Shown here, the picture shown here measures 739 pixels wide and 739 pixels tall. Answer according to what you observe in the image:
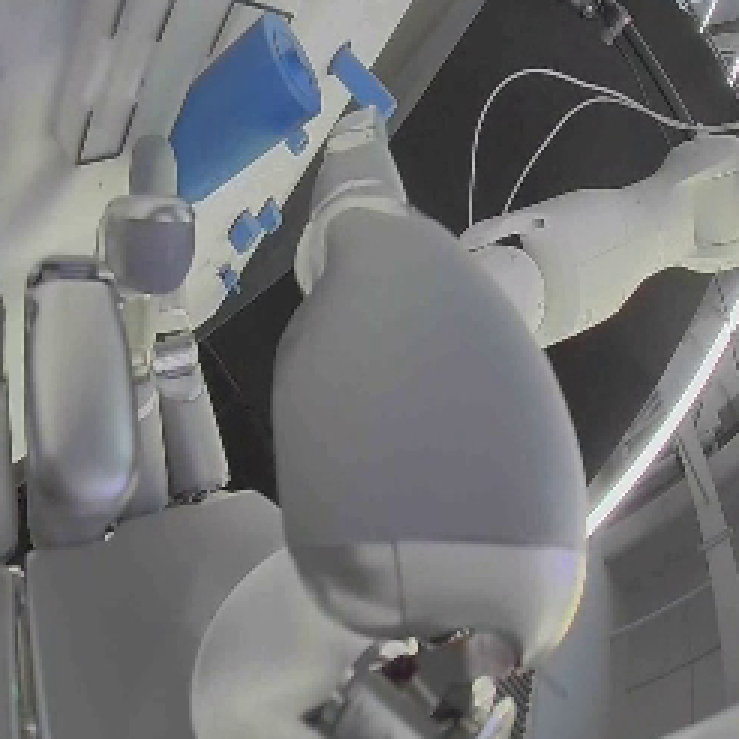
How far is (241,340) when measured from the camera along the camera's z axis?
1027 millimetres

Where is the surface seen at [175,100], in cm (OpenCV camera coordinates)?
(-6.1, -7.0, 10.8)

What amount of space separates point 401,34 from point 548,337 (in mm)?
257

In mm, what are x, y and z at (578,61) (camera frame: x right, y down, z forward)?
(392, -386, 593)

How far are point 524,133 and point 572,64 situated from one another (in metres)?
0.133

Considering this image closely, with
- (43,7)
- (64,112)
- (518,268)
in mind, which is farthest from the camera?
(518,268)

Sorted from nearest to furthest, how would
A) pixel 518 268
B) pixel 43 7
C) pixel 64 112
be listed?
1. pixel 43 7
2. pixel 64 112
3. pixel 518 268

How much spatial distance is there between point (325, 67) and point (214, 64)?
5.07 inches

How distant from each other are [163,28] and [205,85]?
23mm

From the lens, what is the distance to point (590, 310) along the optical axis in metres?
0.370

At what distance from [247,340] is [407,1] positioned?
0.857 meters

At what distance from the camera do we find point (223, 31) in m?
0.102

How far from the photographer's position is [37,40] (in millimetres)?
60

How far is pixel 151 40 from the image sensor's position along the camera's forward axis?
0.084 meters

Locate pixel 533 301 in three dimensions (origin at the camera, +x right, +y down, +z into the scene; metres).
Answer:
(0.146, -0.042, 0.355)

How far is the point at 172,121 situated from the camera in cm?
11.4

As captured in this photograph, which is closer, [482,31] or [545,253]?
[545,253]

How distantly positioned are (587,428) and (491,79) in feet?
2.639

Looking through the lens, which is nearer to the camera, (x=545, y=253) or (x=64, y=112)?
(x=64, y=112)

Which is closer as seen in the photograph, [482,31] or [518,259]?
[518,259]

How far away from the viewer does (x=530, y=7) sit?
0.564 metres

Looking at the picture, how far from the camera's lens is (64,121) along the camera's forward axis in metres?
0.083

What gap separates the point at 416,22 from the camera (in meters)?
0.319
